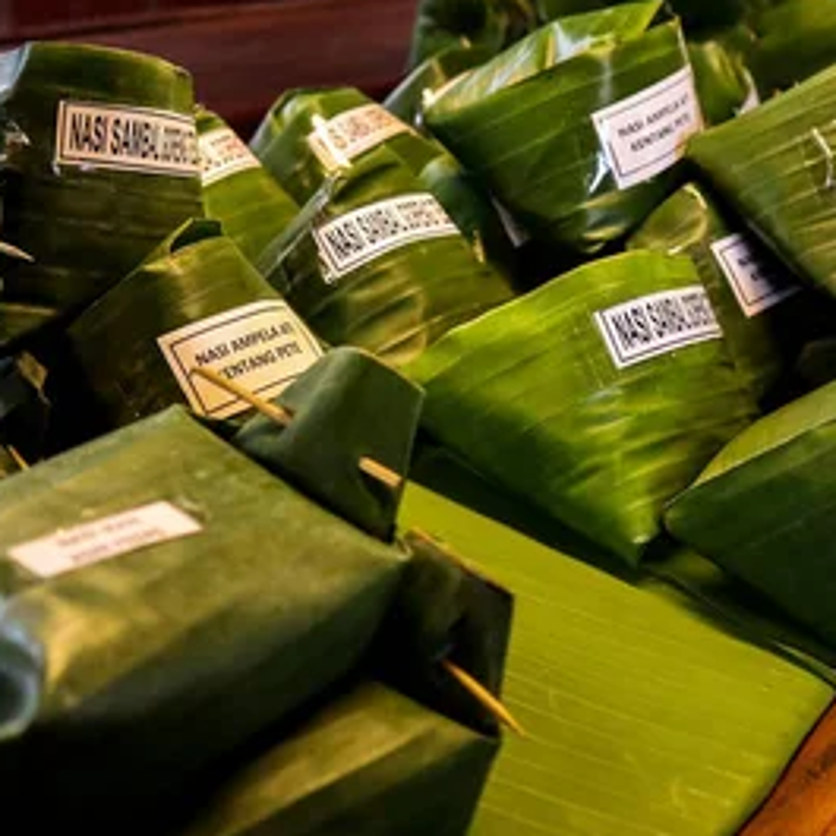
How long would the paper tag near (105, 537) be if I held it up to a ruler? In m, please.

around 0.041 m

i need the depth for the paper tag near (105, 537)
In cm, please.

That's 41.3 cm.

